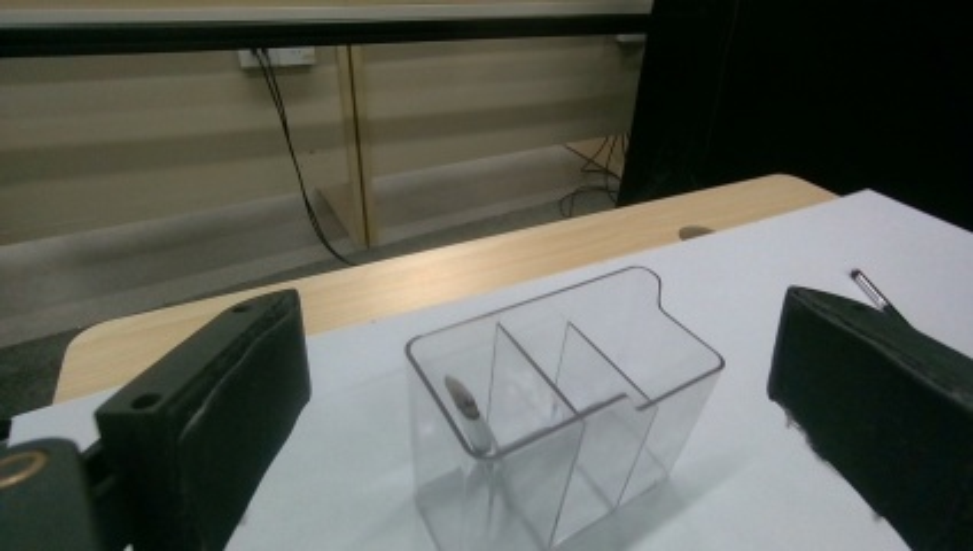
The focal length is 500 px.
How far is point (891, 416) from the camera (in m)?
0.067
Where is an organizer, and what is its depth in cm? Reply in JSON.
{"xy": [588, 350], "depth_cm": 22.9}
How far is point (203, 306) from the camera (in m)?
0.388
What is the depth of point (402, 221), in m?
1.713
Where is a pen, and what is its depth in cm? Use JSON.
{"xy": [870, 290], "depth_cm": 41.6}
